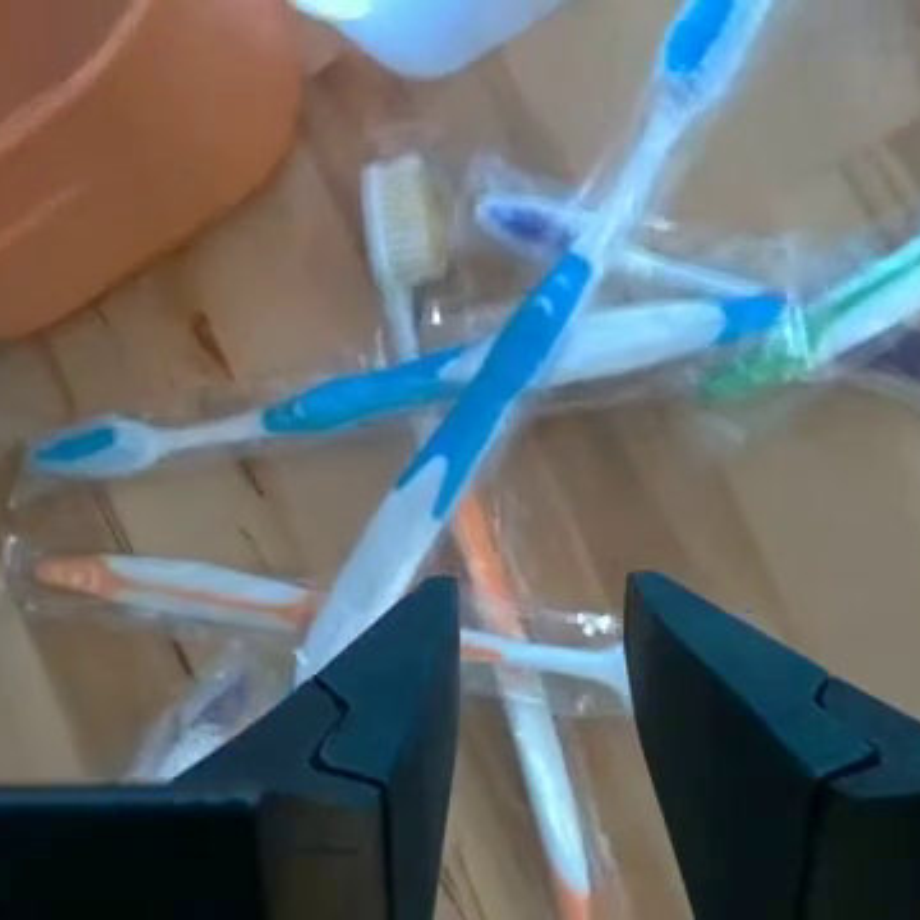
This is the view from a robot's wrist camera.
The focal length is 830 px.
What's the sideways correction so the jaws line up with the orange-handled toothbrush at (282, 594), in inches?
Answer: 2.3 in left
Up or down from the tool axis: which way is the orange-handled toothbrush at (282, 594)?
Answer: down
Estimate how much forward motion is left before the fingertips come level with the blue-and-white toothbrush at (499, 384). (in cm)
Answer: 6.8 cm
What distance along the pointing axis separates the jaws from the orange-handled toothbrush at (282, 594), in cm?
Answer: 8.7 cm
